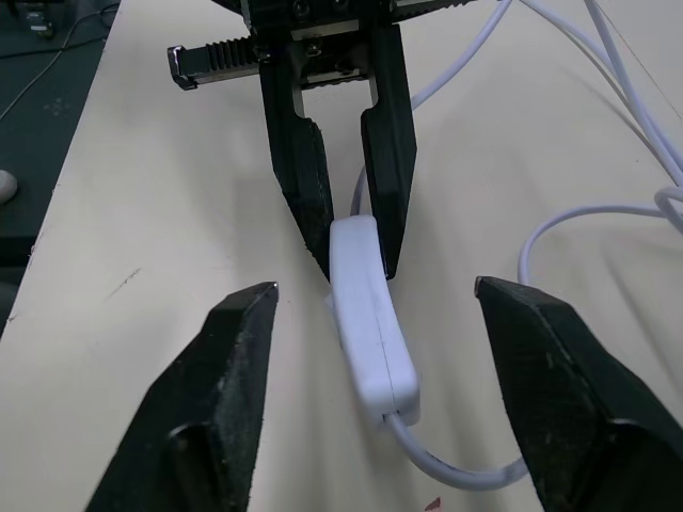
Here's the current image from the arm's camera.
As for the point at x=308, y=325 and the point at x=512, y=250, the farther away is the point at x=512, y=250.
As for the point at x=345, y=58 and the point at x=52, y=272, the farther away is the point at x=52, y=272.
As for the point at x=388, y=46 and the point at x=561, y=306, the farther away is the point at x=388, y=46.
From the lens, the point at x=267, y=296 is about 89 mm away.
